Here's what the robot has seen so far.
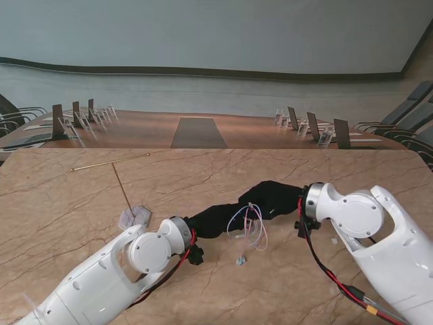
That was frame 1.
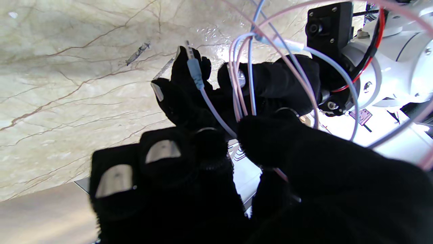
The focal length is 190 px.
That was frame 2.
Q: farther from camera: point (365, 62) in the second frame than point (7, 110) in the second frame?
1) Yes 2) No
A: 2
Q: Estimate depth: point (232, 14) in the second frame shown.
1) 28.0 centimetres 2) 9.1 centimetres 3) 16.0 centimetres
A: 1
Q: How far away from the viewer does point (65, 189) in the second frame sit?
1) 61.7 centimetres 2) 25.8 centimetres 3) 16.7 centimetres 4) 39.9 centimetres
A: 4
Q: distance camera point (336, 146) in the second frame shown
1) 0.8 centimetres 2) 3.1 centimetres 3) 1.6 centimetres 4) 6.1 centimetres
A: 4
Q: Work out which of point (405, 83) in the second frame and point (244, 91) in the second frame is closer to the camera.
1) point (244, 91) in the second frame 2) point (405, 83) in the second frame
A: 1
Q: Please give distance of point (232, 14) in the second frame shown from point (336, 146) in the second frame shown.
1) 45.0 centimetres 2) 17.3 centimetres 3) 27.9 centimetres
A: 3
